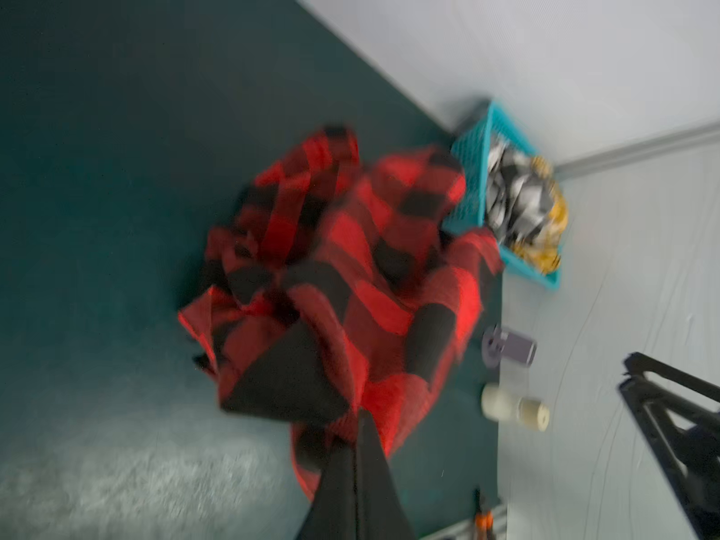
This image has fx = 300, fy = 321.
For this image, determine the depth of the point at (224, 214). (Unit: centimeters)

Somewhere near 32.9 cm.

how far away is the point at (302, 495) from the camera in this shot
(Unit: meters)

Approximately 0.376 m.

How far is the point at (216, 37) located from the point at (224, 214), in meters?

It comes to 0.188 m.

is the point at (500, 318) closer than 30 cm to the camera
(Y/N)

N

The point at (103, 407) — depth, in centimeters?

Close to 26.0 cm.

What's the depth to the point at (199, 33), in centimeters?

31.9 cm or so.

